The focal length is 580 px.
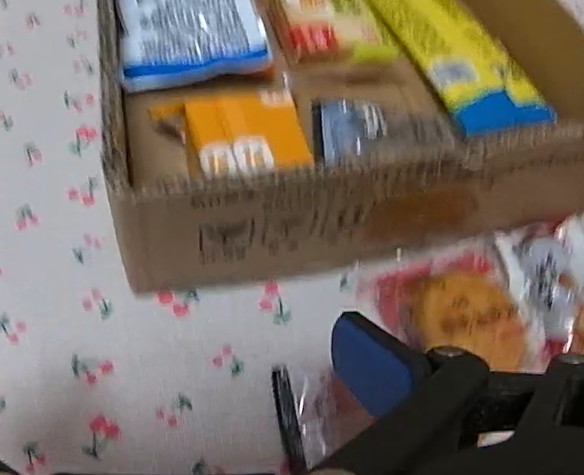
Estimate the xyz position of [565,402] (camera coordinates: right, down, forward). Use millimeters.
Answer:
(47, 28, 87)

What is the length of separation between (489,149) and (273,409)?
132 mm

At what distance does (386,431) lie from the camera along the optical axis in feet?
0.251

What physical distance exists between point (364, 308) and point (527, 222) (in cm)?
10.2

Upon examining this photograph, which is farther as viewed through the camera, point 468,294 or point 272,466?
point 468,294

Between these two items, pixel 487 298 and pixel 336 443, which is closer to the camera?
pixel 336 443

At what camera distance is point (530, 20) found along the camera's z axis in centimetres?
31.8

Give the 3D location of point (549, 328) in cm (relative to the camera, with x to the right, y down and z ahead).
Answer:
(12.6, 4.5, 25.5)

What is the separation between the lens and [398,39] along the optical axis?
330 mm

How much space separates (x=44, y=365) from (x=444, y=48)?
268mm

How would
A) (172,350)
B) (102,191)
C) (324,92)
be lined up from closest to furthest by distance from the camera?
(172,350), (102,191), (324,92)

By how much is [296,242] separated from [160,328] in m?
0.068

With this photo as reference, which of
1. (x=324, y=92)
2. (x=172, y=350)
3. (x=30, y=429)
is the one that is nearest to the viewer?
(x=30, y=429)

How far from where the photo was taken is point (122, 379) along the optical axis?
22.2cm

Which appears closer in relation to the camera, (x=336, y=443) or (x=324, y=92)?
(x=336, y=443)

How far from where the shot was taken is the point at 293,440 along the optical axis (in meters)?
0.221

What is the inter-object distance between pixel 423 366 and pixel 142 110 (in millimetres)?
217

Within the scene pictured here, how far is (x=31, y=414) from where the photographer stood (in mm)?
206

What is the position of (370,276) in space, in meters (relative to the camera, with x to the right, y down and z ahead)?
(0.037, 0.018, 0.268)

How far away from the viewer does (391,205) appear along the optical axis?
22.7cm

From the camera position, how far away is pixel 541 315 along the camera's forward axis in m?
0.260

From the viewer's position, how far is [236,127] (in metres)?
0.243

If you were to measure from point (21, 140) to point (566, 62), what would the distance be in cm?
30.9
